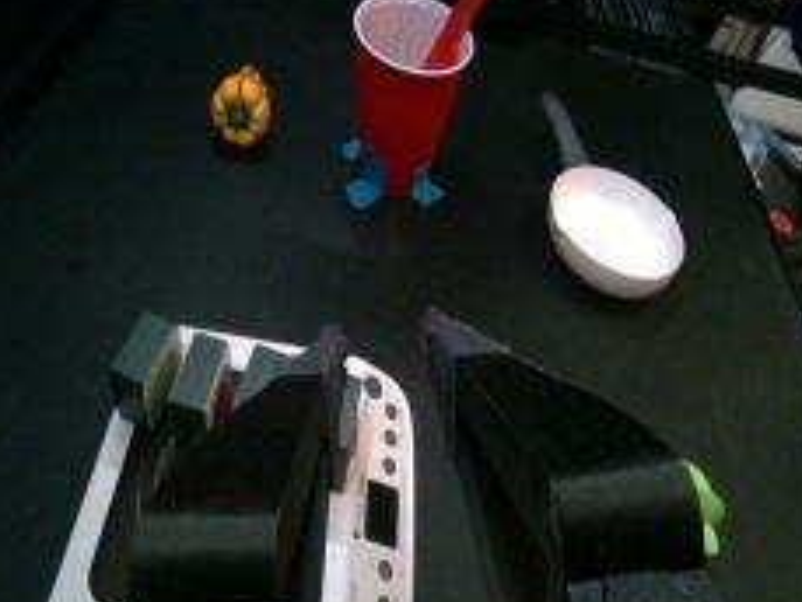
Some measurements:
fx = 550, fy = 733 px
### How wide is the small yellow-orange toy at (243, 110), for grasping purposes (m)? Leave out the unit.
0.053

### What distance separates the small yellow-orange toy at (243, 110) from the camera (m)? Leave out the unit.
0.496

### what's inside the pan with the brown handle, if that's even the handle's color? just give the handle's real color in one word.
gray

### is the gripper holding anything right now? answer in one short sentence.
no, the gripper is open with nothing between its fingers.

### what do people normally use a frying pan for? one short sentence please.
it's used for cooking food on a stove.

